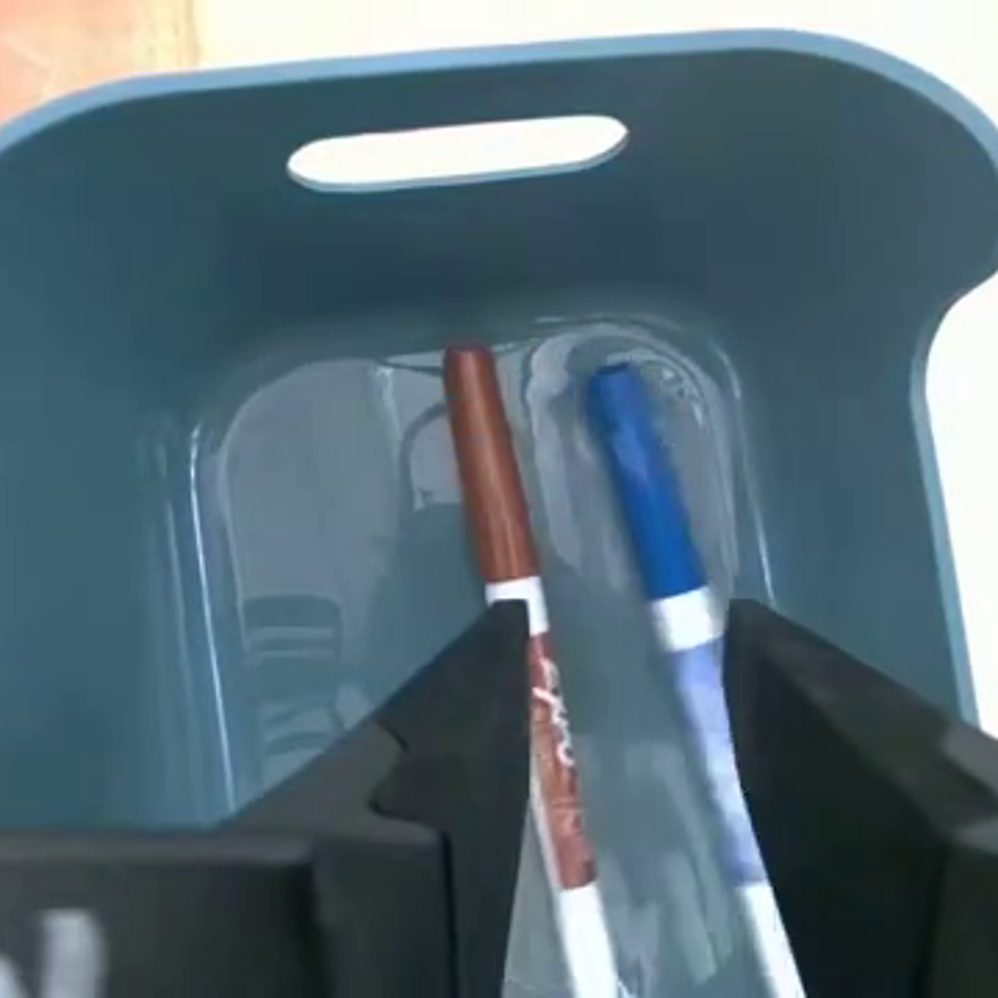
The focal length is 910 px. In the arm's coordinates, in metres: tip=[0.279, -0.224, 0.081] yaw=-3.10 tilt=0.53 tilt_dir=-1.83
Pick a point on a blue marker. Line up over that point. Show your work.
Blue marker: at (633, 500)
Spot straight below the gripper: (520, 637)
Offset right in the image ≈ 0.020 m
Offset up in the image ≈ 0.025 m
Image right, in the arm's axes = (cos(yaw), sin(yaw)) = (cos(-3.10), sin(-3.10)) = (-0.999, -0.042)
Image up, in the arm's axes = (-sin(yaw), cos(yaw)) = (0.042, -0.999)
Move = offset right · image right + offset up · image up = 0.020 · (-0.999, -0.042) + 0.025 · (0.042, -0.999) = (-0.019, -0.026) m
Target = tip + move = (0.279, -0.224) + (-0.019, -0.026) = (0.260, -0.250) m
Length of the move = √((-0.019)² + (-0.026)²) = 0.032 m
Lined up to begin with (within 0.02 m)? 0.032 ≥ 0.02, so no
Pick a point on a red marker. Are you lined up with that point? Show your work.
Red marker: at (494, 500)
Spot straight below the gripper: (520, 637)
Offset right in the image ≈ -0.007 m
Offset up in the image ≈ 0.025 m
Image right, in the arm's axes = (cos(yaw), sin(yaw)) = (cos(-3.10), sin(-3.10)) = (-0.999, -0.042)
Image up, in the arm's axes = (-sin(yaw), cos(yaw)) = (0.042, -0.999)
Move = offset right · image right + offset up · image up = -0.007 · (-0.999, -0.042) + 0.025 · (0.042, -0.999) = (0.008, -0.025) m
Target = tip + move = (0.279, -0.224) + (0.008, -0.025) = (0.287, -0.249) m
Length of the move = √(0.008² + (-0.025)²) = 0.026 m
Lined up (within 0.02 m)? 0.026 ≥ 0.02, so no
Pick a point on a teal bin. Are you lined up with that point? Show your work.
Teal bin: at (447, 81)
Spot straight below the gripper: (520, 637)
Offset right in the image ≈ -0.021 m
Offset up in the image ≈ 0.064 m
Image right, in the arm's axes = (cos(yaw), sin(yaw)) = (cos(-3.10), sin(-3.10)) = (-0.999, -0.042)
Image up, in the arm's axes = (-sin(yaw), cos(yaw)) = (0.042, -0.999)
Move = offset right · image right + offset up · image up = -0.021 · (-0.999, -0.042) + 0.064 · (0.042, -0.999) = (0.024, -0.063) m
Target = tip + move = (0.279, -0.224) + (0.024, -0.063) = (0.303, -0.287) m
Length of the move = √(0.024² + (-0.063)²) = 0.067 m
Lined up (within 0.02 m)? 0.067 ≥ 0.02, so no
